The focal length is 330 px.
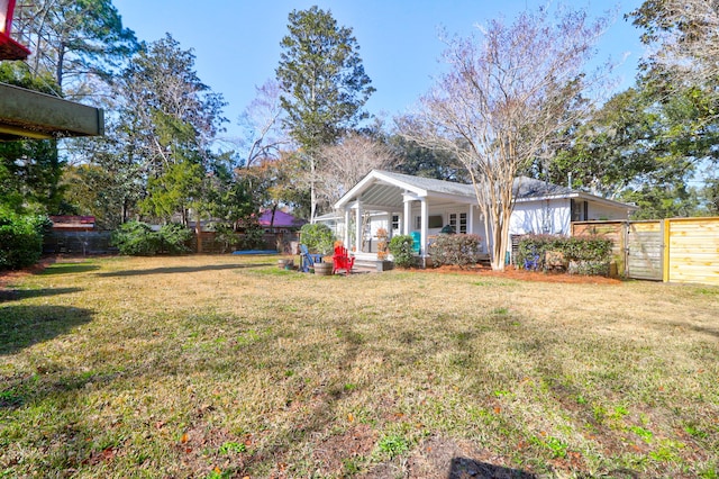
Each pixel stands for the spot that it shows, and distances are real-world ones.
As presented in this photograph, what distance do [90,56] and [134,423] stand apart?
29432 millimetres

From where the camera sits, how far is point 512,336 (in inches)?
170

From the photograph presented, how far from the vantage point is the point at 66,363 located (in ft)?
11.0

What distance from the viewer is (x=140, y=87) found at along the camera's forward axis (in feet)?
82.1

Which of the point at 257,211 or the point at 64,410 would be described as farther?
the point at 257,211

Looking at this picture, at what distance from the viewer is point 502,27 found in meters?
10.8

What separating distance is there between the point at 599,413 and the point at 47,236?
2322 centimetres

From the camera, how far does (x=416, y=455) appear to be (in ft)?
6.78

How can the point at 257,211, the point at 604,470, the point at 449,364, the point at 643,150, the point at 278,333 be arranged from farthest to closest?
the point at 257,211 → the point at 643,150 → the point at 278,333 → the point at 449,364 → the point at 604,470

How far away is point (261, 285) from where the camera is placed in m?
8.72

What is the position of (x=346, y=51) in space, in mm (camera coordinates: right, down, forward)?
(-1078, -15698, 27469)

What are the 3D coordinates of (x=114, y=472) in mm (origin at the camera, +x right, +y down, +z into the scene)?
(-1409, 1338, 1890)

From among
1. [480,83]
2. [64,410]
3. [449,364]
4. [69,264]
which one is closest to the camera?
[64,410]

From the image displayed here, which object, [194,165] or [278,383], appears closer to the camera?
[278,383]

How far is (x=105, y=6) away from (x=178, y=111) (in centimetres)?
702

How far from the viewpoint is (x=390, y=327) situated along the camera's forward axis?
15.5 ft

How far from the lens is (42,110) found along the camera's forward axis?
3.14 meters

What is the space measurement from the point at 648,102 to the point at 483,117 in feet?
29.6

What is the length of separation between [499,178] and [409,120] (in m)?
4.63

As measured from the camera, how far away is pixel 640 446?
215cm

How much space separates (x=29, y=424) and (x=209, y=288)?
5885 mm

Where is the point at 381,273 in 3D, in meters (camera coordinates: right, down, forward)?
(0.75, 1.18, 11.34)

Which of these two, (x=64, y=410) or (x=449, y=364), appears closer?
(x=64, y=410)
